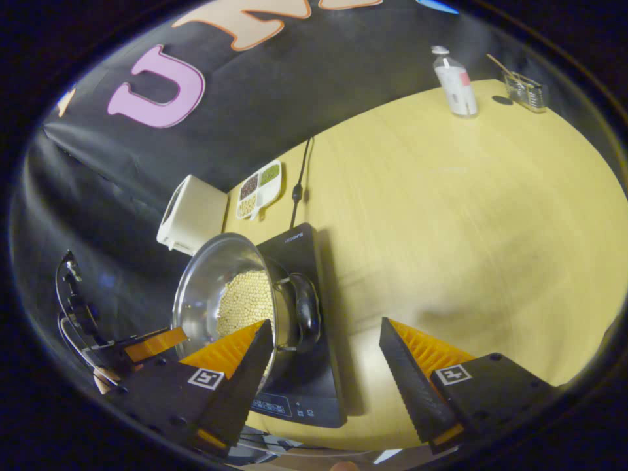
Q1. Give the 3D distance separating the black handle at [305, 311] and pixel [220, 97]. [cm]
A1. 52.4 centimetres

Q2. From the camera's point of view, is the black handle at [305, 311] or pixel [220, 97] farther away?
A2. pixel [220, 97]

Q3. Give me the range from the camera to the pot at [228, 297]. [cm]
A3. 32.4 centimetres

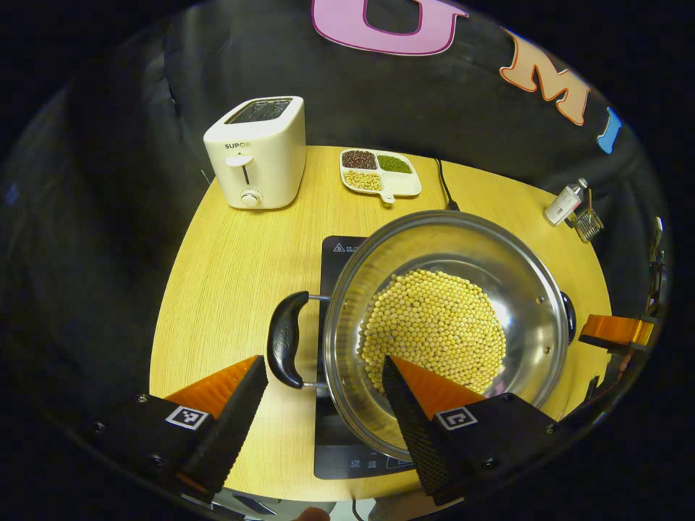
Q4. Give the 3D distance separating the white toaster at [258, 152] and the small white tray at [378, 174]. [cm]
A4. 24.5 centimetres

Q5. From the camera's point of view, is the small white tray at [378, 174] or the black induction cooktop at [336, 253] farther away?
A5. the small white tray

Q6. Give me the range from the camera to the pot at [448, 325]. [cm]
A6. 23.2 centimetres

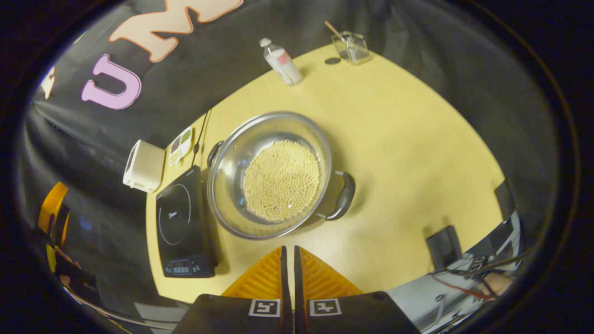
Q7. Give the 3D distance separating the white toaster at [143, 166] and the yellow wooden bench at [404, 138]. [cm]
A7. 89.5 centimetres

Q8. From the camera's point of view, is pixel [406, 184] or the silvery pot at [270, 175] farther away?
A8. the silvery pot at [270, 175]

Q9. Give me the range from the camera to the black cooktop at [182, 222]. [cm]
A9. 38.6 centimetres

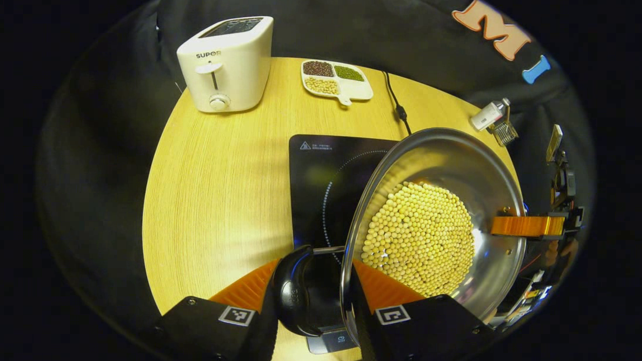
Q10. Give the 3D distance separating pixel [268, 299] and pixel [406, 257]. [cm]
A10. 15.0 centimetres

Q11. From the camera's point of view, is pixel [406, 257] or pixel [268, 299] farther away?
A11. pixel [406, 257]

Q12. Give me the range from the camera to pixel [369, 44]. [cm]
A12. 33.3 centimetres

